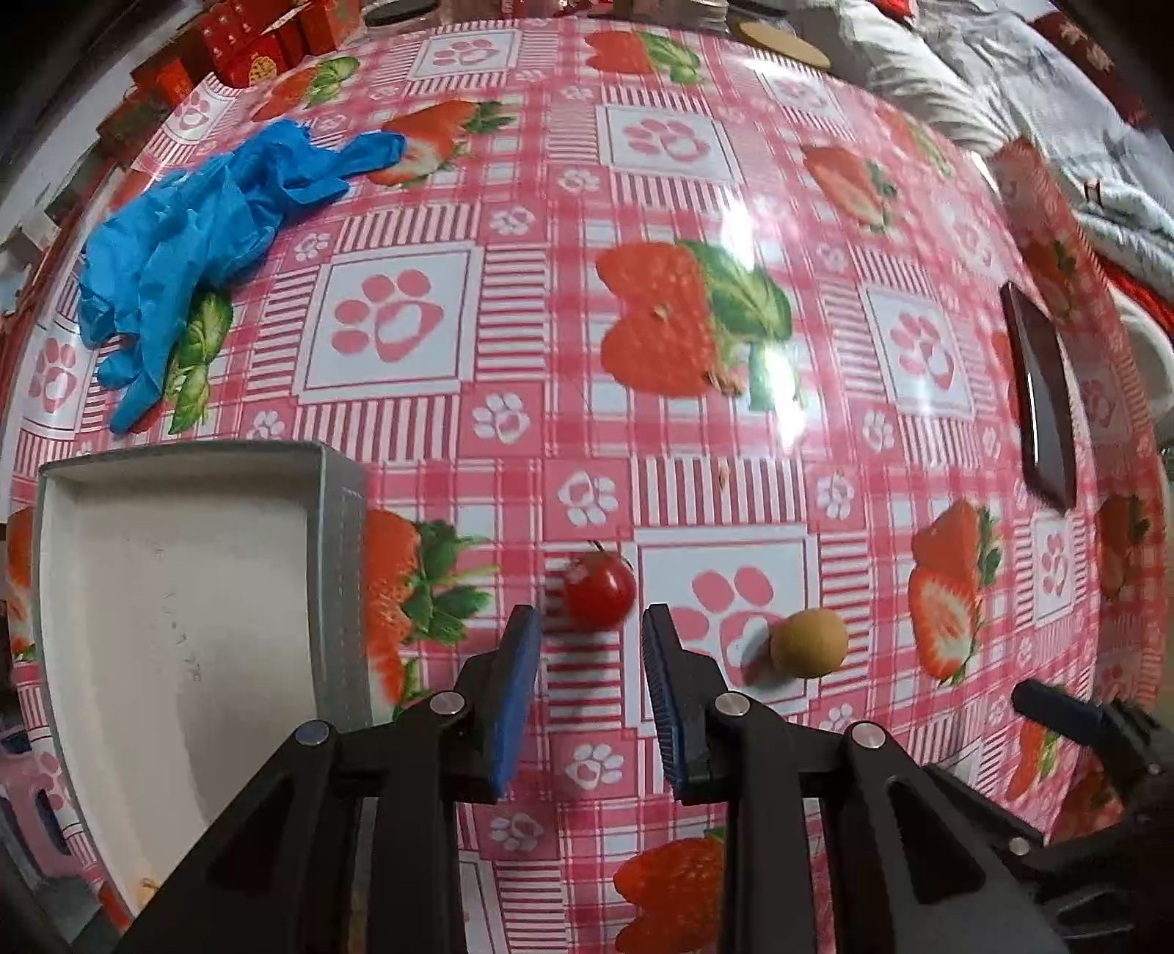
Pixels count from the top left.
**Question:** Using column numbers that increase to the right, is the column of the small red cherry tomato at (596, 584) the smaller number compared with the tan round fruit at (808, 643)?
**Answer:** Yes.

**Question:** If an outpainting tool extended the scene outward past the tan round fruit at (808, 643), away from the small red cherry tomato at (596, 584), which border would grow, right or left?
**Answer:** Right.

